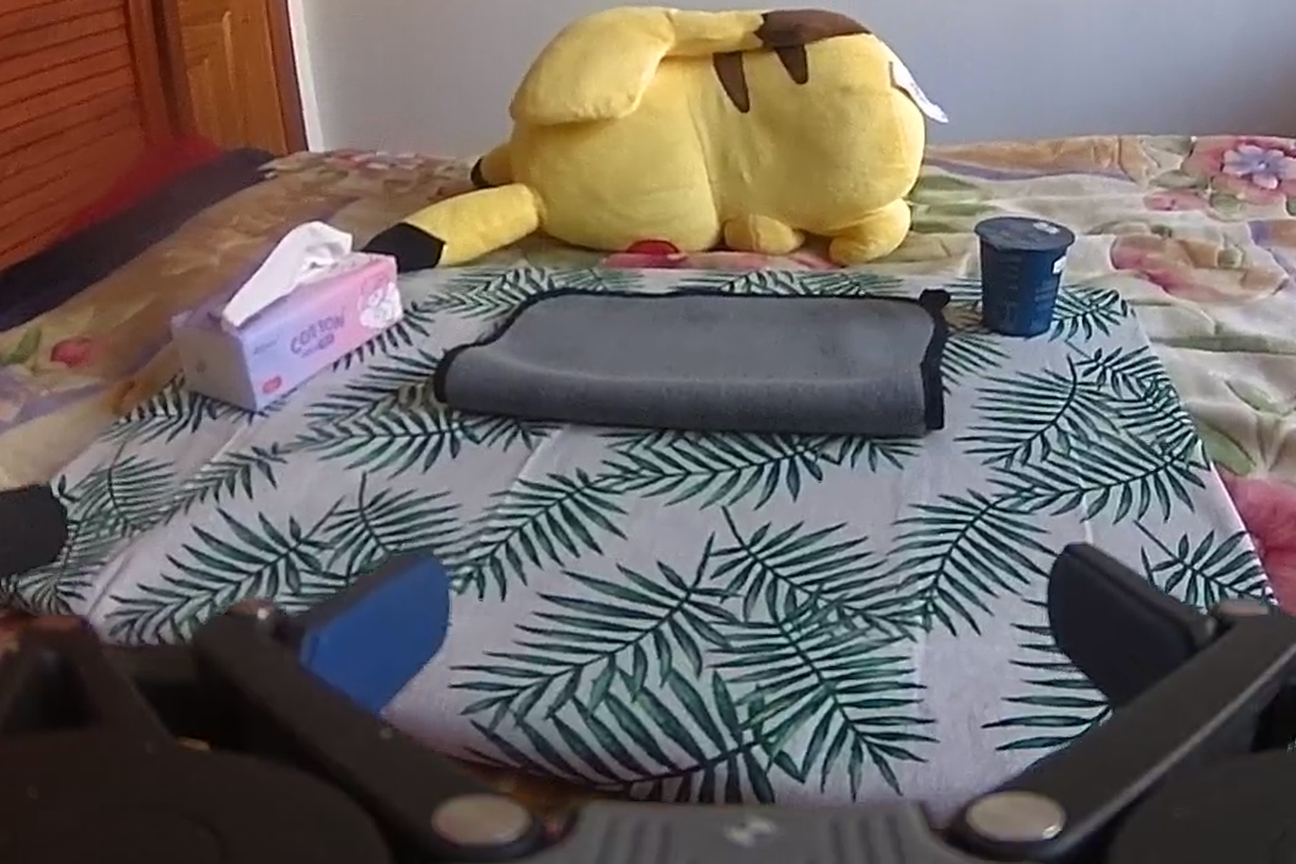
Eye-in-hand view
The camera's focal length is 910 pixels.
The longest visible dimension of the dark cup at (1025, 251) is 8 centimetres.
The dark cup at (1025, 251) sits 56 centimetres from the camera.
In the comparison between the tissue box at (253, 361) and the leaf-print cloth at (731, 617), the closer to the camera is the leaf-print cloth.
Looking through the camera, the grey towel at (662, 361) is about 54 centimetres away.
